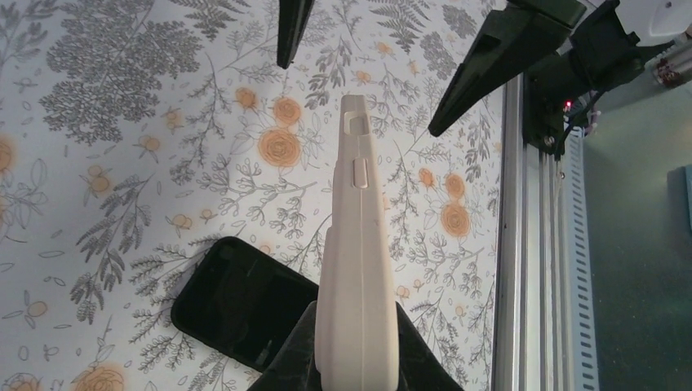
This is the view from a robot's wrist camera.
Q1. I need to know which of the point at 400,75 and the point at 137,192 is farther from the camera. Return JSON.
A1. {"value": "point at 400,75"}

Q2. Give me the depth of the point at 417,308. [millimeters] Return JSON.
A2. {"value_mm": 334}

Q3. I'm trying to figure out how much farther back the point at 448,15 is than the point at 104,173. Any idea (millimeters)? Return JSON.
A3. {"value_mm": 235}

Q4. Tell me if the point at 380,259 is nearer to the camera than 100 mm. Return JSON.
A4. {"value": true}

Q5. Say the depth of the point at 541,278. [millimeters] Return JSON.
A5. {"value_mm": 413}

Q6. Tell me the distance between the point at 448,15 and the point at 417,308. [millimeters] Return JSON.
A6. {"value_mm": 402}

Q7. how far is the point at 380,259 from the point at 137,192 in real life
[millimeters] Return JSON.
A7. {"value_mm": 253}

